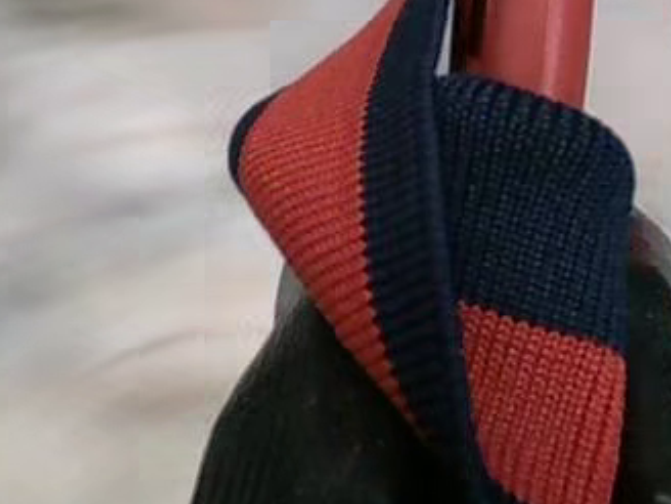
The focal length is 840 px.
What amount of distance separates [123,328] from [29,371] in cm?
9.3

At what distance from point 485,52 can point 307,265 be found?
2.7 centimetres

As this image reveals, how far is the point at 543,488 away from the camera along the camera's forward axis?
5.5 cm

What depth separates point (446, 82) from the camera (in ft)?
0.204

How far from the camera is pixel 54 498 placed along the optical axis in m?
0.790

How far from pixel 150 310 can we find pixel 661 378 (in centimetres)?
77.8

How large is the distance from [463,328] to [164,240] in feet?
2.581

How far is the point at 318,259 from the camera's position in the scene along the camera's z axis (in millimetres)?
62

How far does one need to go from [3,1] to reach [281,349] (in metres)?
0.944

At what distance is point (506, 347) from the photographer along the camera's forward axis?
0.186 ft

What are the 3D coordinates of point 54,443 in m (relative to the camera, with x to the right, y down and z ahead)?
(-0.255, 0.173, 0.795)

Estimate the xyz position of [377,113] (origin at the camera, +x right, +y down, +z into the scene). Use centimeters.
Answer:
(0.3, -1.1, 6.3)

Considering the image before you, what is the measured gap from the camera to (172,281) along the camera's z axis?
2.671 feet

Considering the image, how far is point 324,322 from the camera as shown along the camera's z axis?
6.4cm

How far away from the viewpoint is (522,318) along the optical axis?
2.24 inches

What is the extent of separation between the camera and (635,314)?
6.2 centimetres

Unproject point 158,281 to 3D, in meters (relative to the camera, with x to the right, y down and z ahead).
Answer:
(-0.168, 0.027, 0.815)
